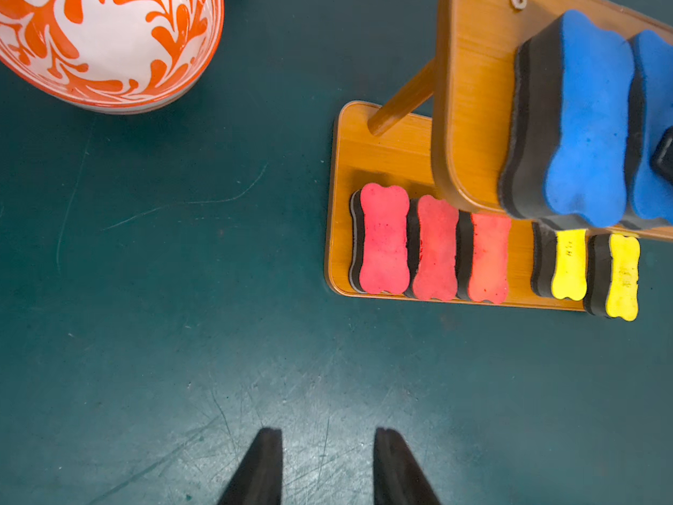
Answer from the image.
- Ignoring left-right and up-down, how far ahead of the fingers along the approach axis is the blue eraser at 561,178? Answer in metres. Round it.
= 0.05
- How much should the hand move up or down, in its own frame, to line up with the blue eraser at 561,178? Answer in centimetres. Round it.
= up 5
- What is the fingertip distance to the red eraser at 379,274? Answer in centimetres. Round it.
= 16
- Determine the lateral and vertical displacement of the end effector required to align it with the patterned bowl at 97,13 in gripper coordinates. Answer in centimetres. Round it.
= left 14, up 11
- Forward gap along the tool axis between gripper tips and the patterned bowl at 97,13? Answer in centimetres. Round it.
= 18
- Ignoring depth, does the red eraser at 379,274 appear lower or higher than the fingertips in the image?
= higher
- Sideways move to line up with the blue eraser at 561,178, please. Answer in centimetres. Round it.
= right 8
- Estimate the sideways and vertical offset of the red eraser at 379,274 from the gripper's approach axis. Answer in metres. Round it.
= right 0.03, down 0.04
